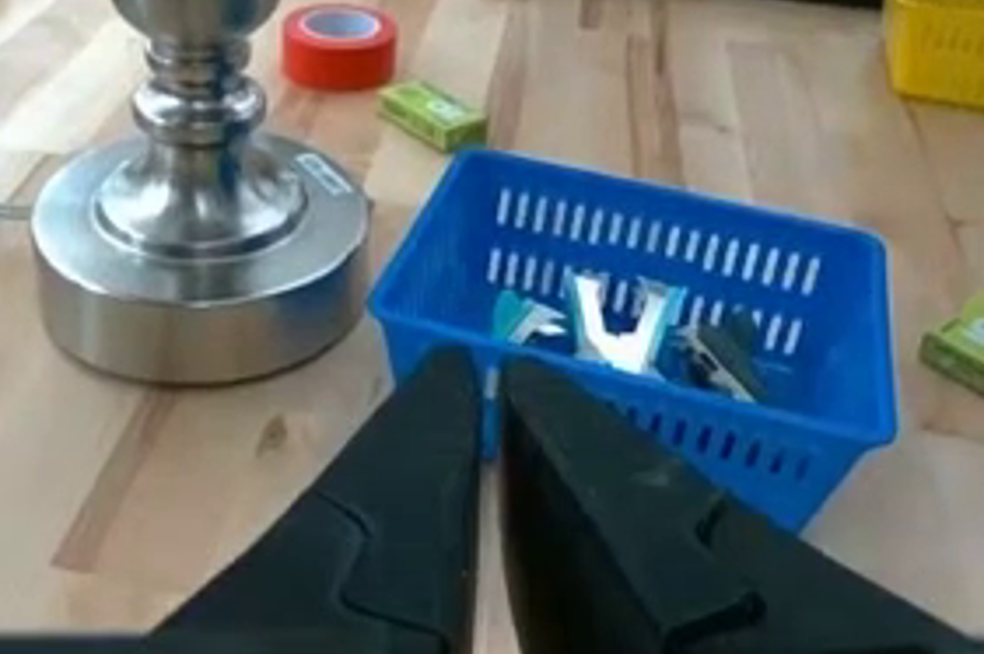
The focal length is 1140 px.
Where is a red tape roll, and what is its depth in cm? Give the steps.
Pixel: (341, 36)
Edges: (285, 47), (393, 47)
Size in the image = 393 - 285 = 108 px
Real size ≈ 5.7 cm
Depth = focal length * real size / size in the image = 1140 * 5.7 / 108 = 60.2 cm
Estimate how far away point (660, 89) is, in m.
0.62
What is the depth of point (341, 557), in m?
0.07
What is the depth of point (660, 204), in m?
0.41
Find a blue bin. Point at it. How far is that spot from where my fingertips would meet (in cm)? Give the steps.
Where the fingertips would meet: at (489, 399), depth ≈ 11.0 cm
Blue bin: at (527, 222), depth ≈ 43.0 cm
Forward = object depth - fingertip depth = 43.0 - 11.0 = 32.0 cm
Right of the fingertips ≈ 4.4 cm
Down from the fingertips ≈ -1.1 cm
Total distance = sqrt(forward^2 + right^2 + down^2) = sqrt(32.0^2 + 4.4^2 + (-1.1)^2) = 32.3 cm
